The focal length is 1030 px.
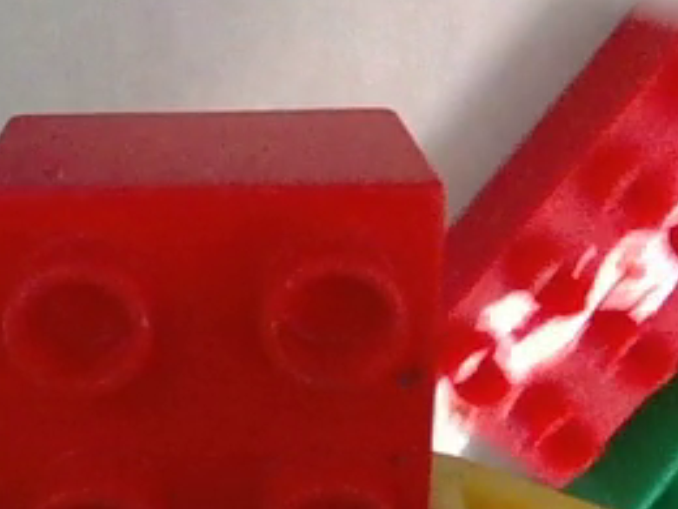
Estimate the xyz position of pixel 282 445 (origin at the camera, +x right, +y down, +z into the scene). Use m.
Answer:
(-0.004, 0.013, 0.071)

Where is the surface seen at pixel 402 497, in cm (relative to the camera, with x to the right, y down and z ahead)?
(0.4, 1.6, 7.3)

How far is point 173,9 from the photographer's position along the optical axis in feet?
0.472

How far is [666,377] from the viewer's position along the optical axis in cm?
15.4

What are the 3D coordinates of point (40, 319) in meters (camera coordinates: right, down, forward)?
(-0.019, 0.004, 0.066)

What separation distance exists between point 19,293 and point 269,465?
0.068 ft

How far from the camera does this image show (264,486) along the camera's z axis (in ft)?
0.235

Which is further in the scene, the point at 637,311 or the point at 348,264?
the point at 637,311

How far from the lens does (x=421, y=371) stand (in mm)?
70

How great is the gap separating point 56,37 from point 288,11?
0.112ft

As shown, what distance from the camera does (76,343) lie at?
0.219ft

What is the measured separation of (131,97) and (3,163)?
8.2cm

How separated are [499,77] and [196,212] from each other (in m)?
0.099

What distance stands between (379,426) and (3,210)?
29mm

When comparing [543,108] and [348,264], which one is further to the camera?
[543,108]

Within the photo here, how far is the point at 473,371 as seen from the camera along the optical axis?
15.0 cm

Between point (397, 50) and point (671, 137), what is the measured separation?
39 millimetres

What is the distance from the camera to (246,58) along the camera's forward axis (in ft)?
0.486

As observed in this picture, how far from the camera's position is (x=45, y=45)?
14.3cm

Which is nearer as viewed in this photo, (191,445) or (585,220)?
(191,445)

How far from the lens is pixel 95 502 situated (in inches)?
2.74
